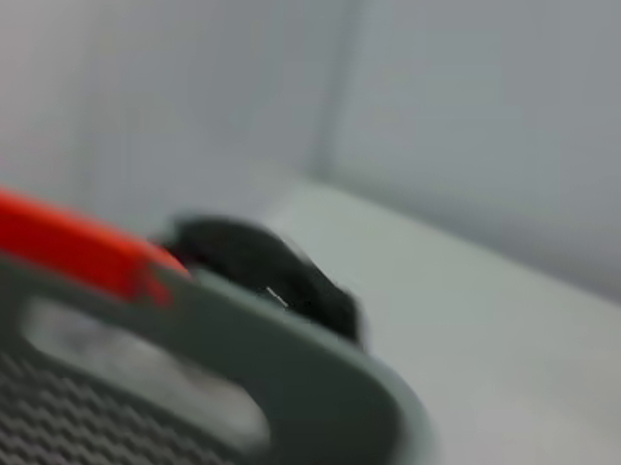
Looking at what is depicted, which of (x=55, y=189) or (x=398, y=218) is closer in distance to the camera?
(x=55, y=189)

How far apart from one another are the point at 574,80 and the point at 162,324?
55.3 cm

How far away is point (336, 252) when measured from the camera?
85.7cm

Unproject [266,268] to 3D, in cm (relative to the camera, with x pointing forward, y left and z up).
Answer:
(58.4, 2.4, -2.0)

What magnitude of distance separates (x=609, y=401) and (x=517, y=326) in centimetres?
9.3

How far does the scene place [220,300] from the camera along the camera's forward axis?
0.413 meters

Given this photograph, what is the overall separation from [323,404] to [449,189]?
22.46 inches

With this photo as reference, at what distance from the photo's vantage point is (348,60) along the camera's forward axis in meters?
0.935

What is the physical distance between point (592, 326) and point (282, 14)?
35.3cm

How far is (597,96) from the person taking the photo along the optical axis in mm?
872

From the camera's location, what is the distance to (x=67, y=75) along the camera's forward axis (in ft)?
1.821

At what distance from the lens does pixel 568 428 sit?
72.4 centimetres

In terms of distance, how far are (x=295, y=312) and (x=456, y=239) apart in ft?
1.221

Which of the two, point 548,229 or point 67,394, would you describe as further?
point 548,229

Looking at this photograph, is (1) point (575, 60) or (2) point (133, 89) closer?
(2) point (133, 89)

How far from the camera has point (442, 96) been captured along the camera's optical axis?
36.17 inches

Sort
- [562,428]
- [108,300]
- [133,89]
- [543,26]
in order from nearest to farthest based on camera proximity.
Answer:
[108,300]
[133,89]
[562,428]
[543,26]

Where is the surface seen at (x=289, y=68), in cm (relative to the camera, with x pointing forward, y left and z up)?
(84.3, 1.7, 13.4)

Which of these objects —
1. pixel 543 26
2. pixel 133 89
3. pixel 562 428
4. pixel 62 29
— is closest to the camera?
pixel 62 29

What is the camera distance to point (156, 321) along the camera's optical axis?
1.405 ft

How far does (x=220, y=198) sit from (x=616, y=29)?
0.346m

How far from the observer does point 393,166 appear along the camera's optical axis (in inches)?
37.90

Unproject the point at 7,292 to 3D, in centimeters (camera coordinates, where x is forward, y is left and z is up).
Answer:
(44.6, 13.0, -2.6)
